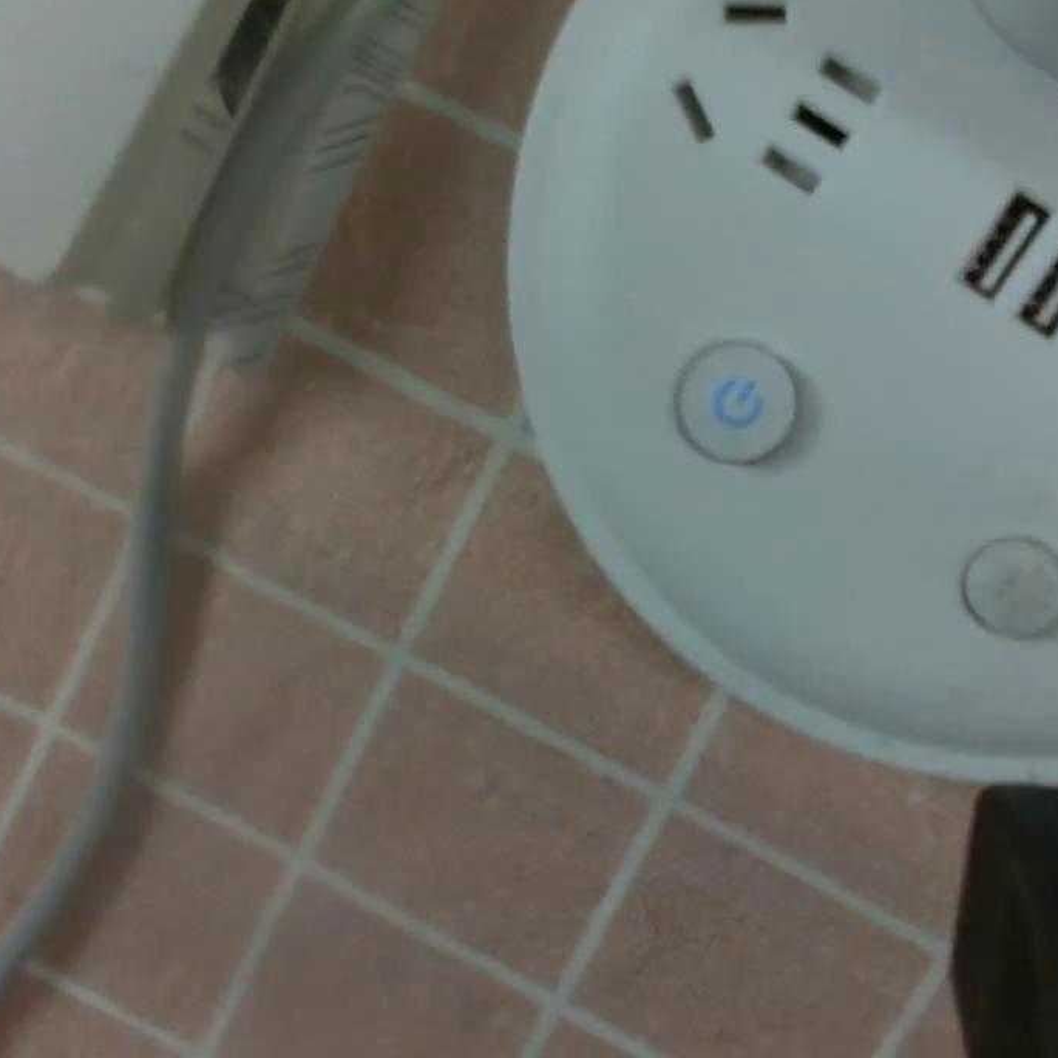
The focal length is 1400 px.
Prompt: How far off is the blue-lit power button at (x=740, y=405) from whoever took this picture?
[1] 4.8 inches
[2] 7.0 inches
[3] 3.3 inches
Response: [2]

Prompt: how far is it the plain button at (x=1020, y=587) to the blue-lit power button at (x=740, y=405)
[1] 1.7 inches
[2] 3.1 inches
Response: [1]

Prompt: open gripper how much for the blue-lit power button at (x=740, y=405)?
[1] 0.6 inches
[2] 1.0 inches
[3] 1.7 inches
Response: [1]

